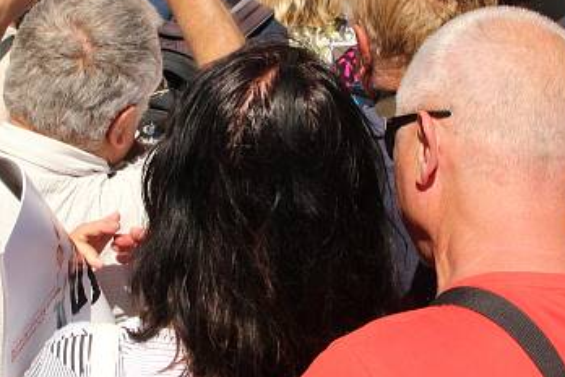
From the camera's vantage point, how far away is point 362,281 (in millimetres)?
1577

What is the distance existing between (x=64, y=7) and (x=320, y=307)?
89 centimetres

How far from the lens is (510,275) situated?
1.40m

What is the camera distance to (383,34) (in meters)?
2.25

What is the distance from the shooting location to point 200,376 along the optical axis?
1.50 meters

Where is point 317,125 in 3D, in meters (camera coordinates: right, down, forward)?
(0.05, -0.08, 1.54)

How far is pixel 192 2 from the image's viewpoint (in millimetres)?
2320

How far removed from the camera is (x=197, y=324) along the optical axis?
4.94ft

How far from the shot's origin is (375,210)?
5.26ft

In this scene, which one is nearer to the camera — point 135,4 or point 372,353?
point 372,353

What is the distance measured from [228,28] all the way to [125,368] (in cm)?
100

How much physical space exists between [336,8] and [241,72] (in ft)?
7.34

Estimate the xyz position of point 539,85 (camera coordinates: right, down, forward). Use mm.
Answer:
(321, -129, 1478)

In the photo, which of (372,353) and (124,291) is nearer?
(372,353)

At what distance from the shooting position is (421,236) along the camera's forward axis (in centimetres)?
156

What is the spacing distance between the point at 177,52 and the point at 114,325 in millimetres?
1563

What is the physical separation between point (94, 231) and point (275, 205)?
1.50ft

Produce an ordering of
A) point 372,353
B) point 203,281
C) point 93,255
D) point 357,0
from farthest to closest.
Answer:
point 357,0, point 93,255, point 203,281, point 372,353

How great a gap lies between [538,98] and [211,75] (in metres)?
0.43

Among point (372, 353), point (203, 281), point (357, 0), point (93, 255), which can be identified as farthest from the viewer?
point (357, 0)

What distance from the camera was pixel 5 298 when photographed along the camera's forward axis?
1.45 metres

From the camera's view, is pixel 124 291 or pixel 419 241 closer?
pixel 419 241

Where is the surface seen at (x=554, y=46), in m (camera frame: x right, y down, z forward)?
(0.35, -0.19, 1.54)
